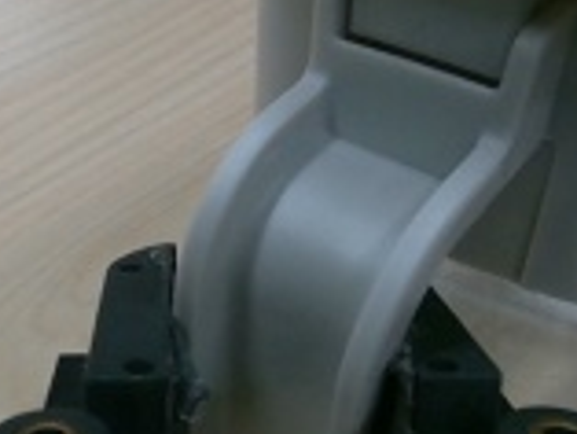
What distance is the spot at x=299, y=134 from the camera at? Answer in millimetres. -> 84
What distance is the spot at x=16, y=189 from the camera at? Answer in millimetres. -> 215
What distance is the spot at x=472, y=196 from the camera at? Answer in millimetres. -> 76
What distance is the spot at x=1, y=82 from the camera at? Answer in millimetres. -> 257
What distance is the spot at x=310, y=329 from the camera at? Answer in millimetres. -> 82
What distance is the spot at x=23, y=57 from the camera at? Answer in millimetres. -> 270
